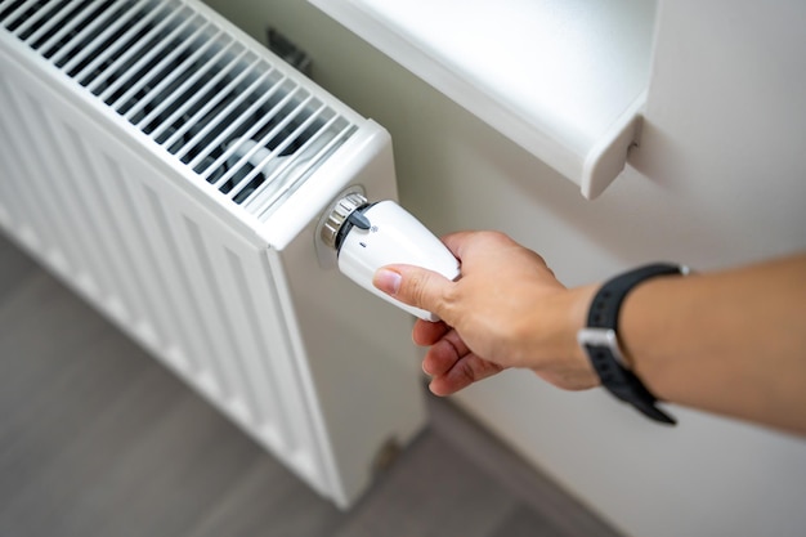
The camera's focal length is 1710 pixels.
Prompt: Looking at the thermostatic radiator valve at x=383, y=244, how wide is it? Measure in centimetres. No need to be exact.
Response: 5

Prompt: ok so the thermostatic radiator valve at x=383, y=244 and the black wristwatch at x=609, y=345, which one is further away from the camera in this shot
Response: thermostatic radiator valve

